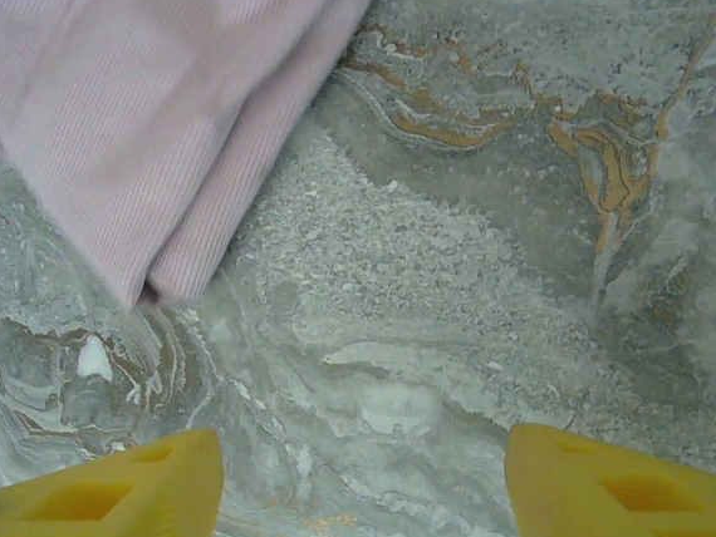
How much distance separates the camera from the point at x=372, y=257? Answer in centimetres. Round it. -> 15 cm from the camera.
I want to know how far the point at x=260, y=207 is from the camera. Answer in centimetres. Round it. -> That's 17 cm.
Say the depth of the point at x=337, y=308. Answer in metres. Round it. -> That's 0.15 m.
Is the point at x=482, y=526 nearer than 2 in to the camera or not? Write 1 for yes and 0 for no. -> 0
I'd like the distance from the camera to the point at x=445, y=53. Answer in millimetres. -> The depth is 139 mm.
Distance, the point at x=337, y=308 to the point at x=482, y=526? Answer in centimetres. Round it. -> ~7 cm
